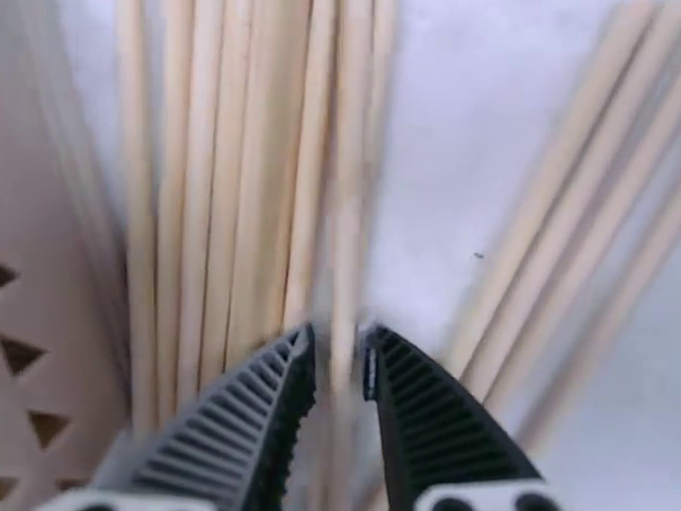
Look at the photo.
The point at (675, 117) is at a depth of 10.0cm.
Looking through the camera, the point at (663, 254) is about 11.3cm away.
The depth at the point at (81, 451) is 11.0cm.
Seen from the camera, the point at (592, 268) lies at a depth of 11.5cm.
Relative to the camera, the point at (135, 266) sits at a depth of 14.2cm.
The range from the camera to the point at (166, 123) is 12.8cm.
